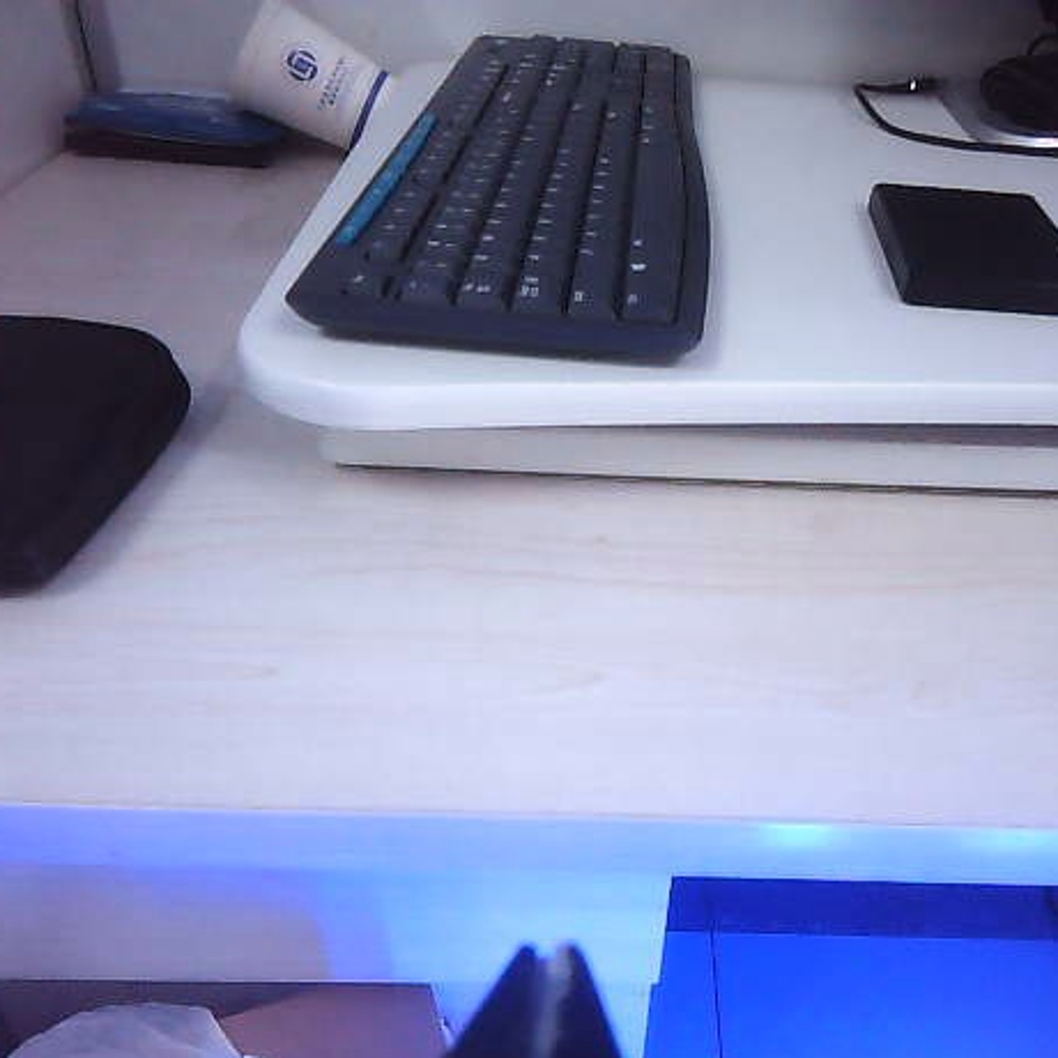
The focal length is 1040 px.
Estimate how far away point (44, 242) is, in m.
0.559
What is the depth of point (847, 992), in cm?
105.2
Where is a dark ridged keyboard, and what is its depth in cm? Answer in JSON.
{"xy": [530, 219], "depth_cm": 42.2}
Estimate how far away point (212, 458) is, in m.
0.405
